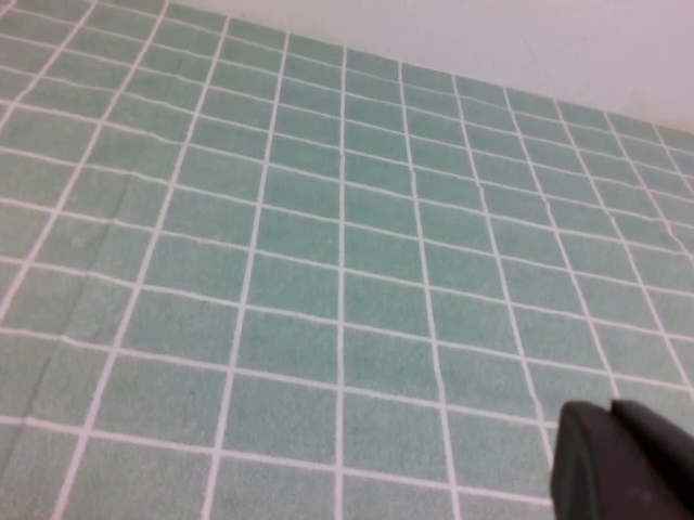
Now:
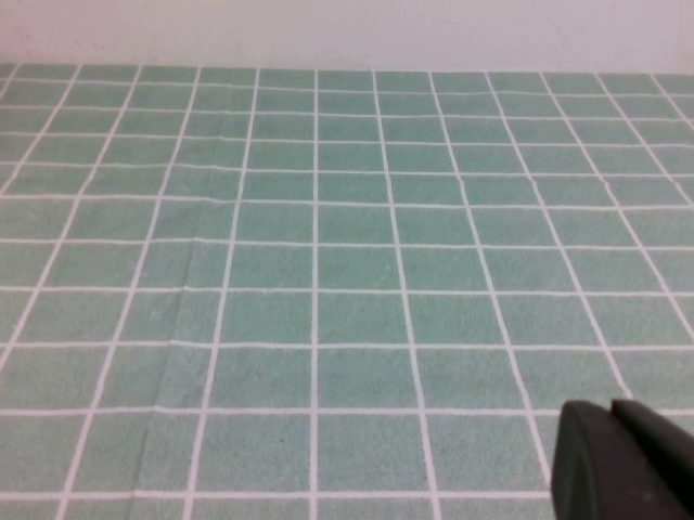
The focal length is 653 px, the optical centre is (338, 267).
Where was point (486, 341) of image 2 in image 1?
[413, 332]
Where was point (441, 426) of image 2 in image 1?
[357, 405]
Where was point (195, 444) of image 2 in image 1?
[100, 382]
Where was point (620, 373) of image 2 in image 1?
[533, 384]
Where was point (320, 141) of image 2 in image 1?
[280, 103]
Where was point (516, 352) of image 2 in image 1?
[440, 347]
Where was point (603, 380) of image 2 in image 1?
[516, 388]
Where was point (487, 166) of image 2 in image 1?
[440, 164]
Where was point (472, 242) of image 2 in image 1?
[415, 233]
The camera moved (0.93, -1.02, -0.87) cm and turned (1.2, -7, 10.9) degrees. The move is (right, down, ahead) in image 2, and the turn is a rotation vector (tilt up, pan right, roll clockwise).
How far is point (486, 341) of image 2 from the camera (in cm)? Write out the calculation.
Match in image 1: (413, 332)
Lens distortion: small
Without the rotation = (413, 332) rotated by (-1.2, 7, -10.9) degrees = (508, 324)
Disparity in x = 508 - 486 = 22 px
Pixels from centre = 508 - 338 = 170 px
Depth = (focal length × move right - pixels from centre × move ahead) / disparity = (653 × 0.93 - 170 × (-0.87)) / 22 = (607.29 - (-147.9)) / 22 = 755.19 / 22 = 34.3 cm
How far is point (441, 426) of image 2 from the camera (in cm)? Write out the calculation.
Match in image 1: (357, 405)
Lens distortion: small
Without the rotation = (357, 405) rotated by (-1.2, 7, -10.9) degrees = (465, 407)
Disparity in x = 465 - 441 = 24 px
Pixels from centre = 465 - 338 = 127 px
Depth = (focal length × move right - pixels from centre × move ahead) / disparity = (653 × 0.93 - 127 × (-0.87)) / 24 = (607.29 - (-110.49)) / 24 = 717.78 / 24 = 29.9 cm
